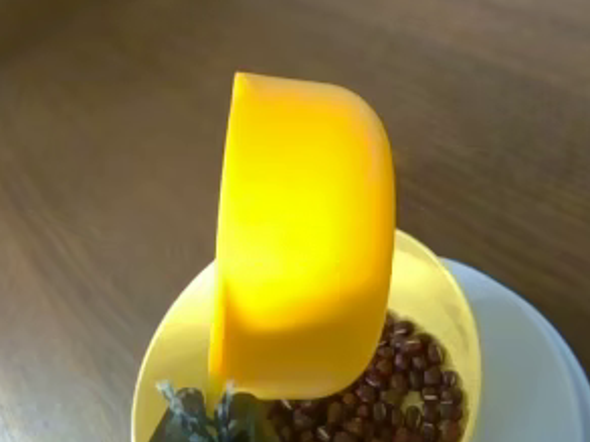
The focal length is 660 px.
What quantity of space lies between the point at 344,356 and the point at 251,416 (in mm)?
32

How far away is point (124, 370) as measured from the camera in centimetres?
35.3

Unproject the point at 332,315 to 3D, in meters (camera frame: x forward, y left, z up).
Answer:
(0.109, -0.006, -0.015)

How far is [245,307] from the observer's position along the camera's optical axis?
0.106m

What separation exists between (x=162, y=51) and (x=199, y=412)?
0.487m

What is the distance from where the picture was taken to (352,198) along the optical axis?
0.363ft

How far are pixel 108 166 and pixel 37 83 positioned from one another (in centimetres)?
18.8

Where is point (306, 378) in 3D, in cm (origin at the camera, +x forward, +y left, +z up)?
(11.2, -0.2, -2.6)

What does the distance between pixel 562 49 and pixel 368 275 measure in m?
0.298

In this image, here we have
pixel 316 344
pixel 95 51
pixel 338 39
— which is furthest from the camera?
pixel 95 51

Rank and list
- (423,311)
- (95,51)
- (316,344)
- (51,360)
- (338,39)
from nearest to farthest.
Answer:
(316,344) → (423,311) → (51,360) → (338,39) → (95,51)

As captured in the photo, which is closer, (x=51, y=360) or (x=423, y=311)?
(x=423, y=311)

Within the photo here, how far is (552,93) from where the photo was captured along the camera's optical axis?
1.133 feet

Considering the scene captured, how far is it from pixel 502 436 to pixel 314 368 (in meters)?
0.134

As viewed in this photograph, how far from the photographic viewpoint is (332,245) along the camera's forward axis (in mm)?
108

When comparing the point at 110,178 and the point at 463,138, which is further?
the point at 110,178

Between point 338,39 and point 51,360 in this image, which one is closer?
point 51,360

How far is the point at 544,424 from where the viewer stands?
220 mm

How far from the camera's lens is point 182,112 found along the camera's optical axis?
46.9 cm

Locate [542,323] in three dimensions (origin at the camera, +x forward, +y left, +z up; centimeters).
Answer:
(24.6, -8.7, -3.6)

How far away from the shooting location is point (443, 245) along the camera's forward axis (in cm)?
31.9

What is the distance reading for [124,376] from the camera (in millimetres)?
350

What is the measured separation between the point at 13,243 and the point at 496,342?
357mm
